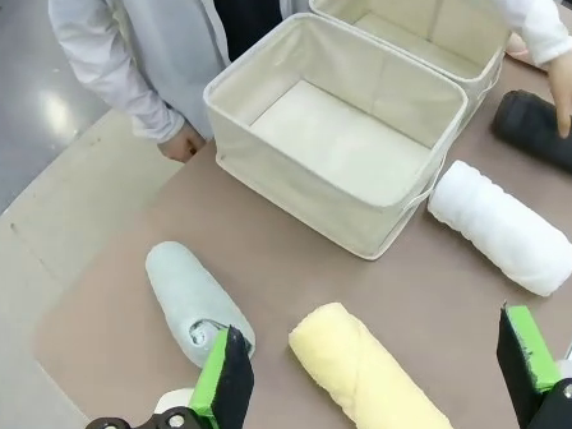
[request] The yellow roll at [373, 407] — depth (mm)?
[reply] Approximately 442 millimetres.
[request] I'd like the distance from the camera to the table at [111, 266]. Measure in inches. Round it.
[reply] That's 23 inches.
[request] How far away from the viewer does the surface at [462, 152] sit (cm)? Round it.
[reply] It's 67 centimetres away.
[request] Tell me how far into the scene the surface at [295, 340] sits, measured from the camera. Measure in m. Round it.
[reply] Approximately 0.49 metres.
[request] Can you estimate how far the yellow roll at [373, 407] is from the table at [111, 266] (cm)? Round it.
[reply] roughly 38 centimetres
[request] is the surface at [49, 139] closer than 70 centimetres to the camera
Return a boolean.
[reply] False
